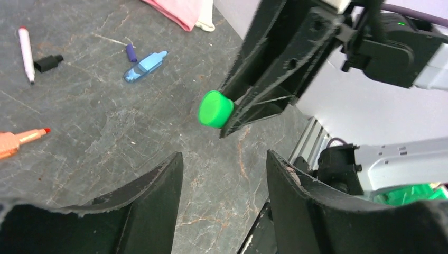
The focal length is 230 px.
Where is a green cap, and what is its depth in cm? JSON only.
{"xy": [216, 106], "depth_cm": 16.6}
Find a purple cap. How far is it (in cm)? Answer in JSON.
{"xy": [129, 47], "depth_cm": 38.9}
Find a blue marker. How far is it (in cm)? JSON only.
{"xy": [150, 63], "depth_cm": 39.3}
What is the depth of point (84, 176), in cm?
26.9
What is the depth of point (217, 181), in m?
0.382
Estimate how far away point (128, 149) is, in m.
0.315
